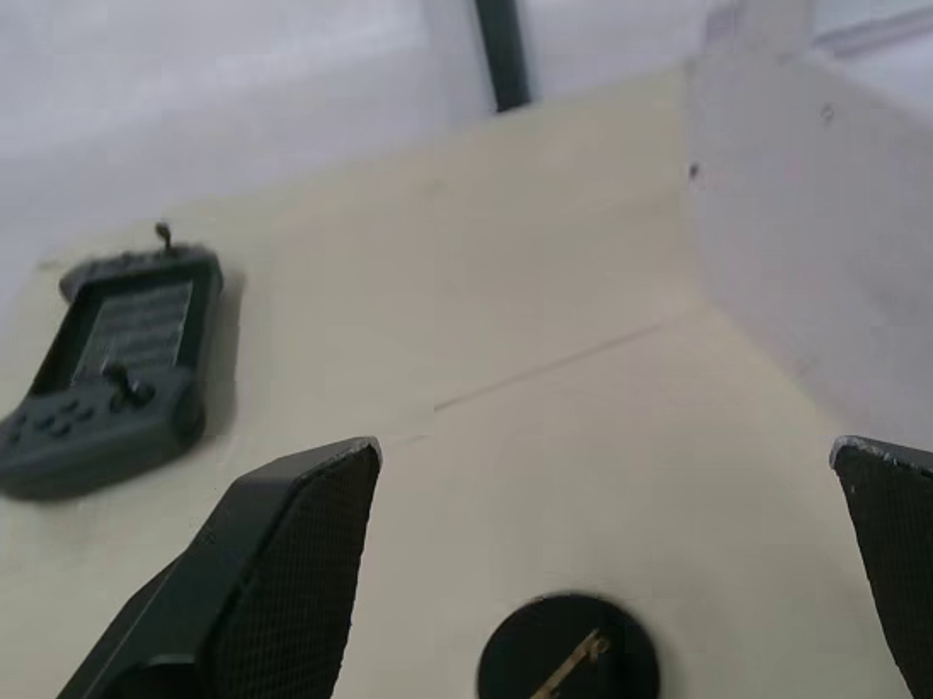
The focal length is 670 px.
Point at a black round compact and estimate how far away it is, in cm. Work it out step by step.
Position in the image: (567, 667)
Edges: (477, 689), (659, 689)
Apparent size = 659 − 477 = 182 px
Physical size ≈ 5.1 cm
Depth = focal length × physical size / apparent size = 670 × 5.1 / 182 = 18.8 cm
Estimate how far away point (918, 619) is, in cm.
7.8
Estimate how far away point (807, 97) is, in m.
0.220
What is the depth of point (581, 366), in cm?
33.5
